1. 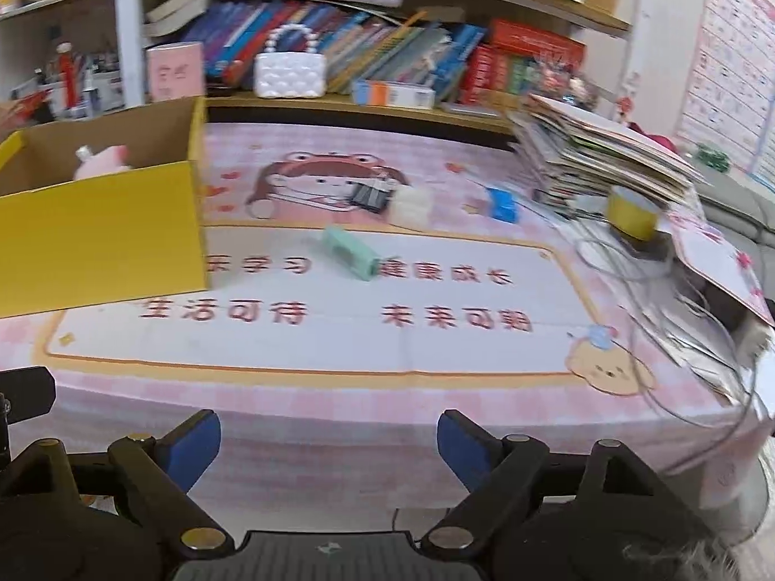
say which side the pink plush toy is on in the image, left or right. Left
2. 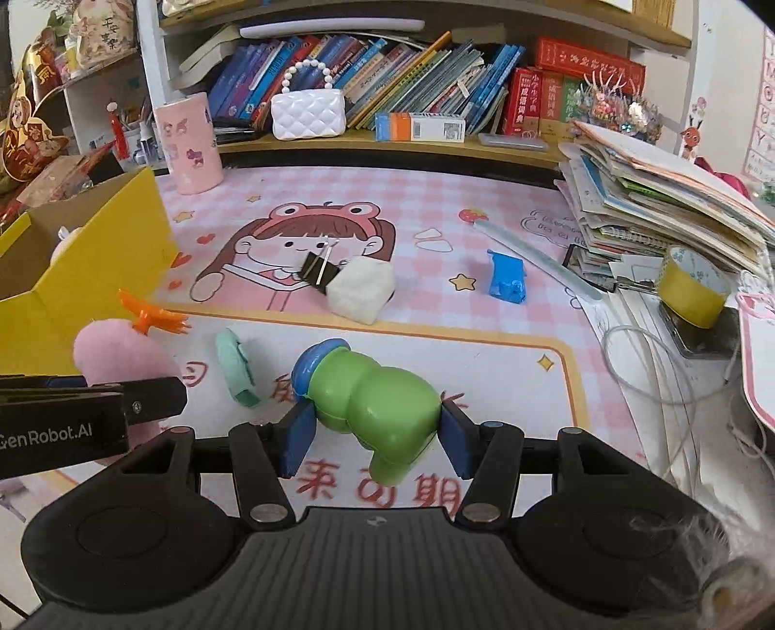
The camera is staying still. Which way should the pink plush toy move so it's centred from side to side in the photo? Right
